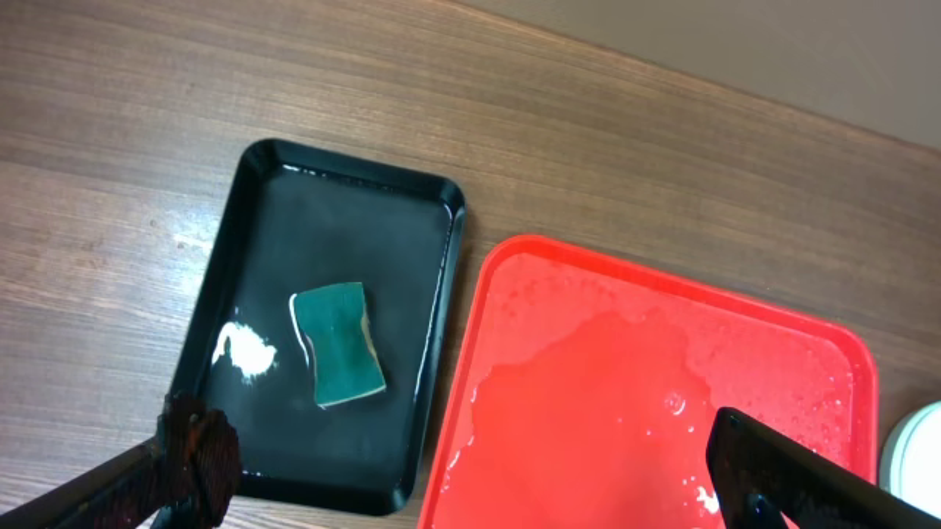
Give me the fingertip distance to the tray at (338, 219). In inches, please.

14 in in a straight line.

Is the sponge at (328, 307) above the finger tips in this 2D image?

Yes.

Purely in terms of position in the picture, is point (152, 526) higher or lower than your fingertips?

In the picture, point (152, 526) appears lower than the fingertips.

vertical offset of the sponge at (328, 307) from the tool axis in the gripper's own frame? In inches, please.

It's 5 in down in the gripper's frame.

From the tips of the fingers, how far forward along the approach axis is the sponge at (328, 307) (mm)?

246 mm in the pointing direction.

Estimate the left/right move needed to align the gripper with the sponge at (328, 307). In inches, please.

From here, 4 in to the left.

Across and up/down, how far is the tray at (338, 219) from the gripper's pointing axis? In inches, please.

Go 5 in to the left and 3 in down.

